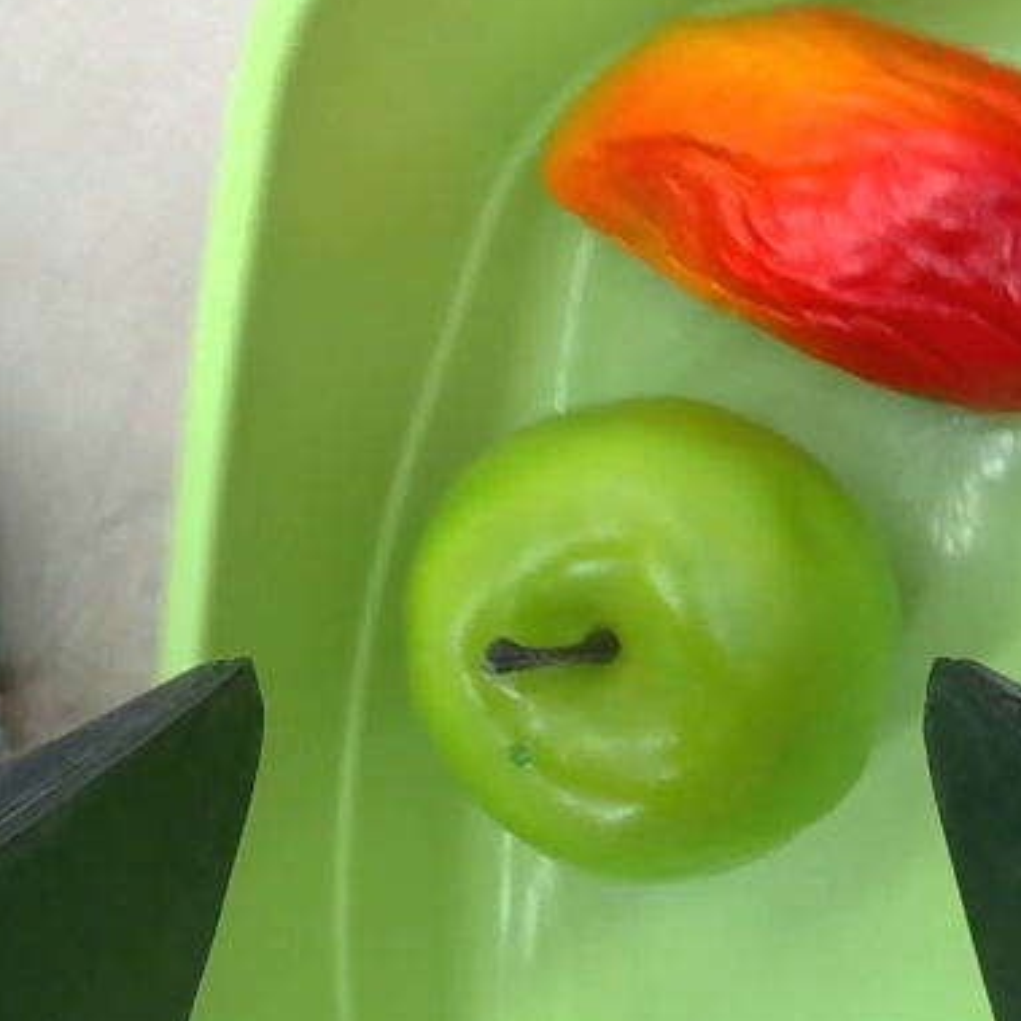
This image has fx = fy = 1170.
The depth of the red-orange fruit at <893, 206> is 6.8 inches.
The span of the green apple at <650, 634> from edge to edge is 3.1 inches.
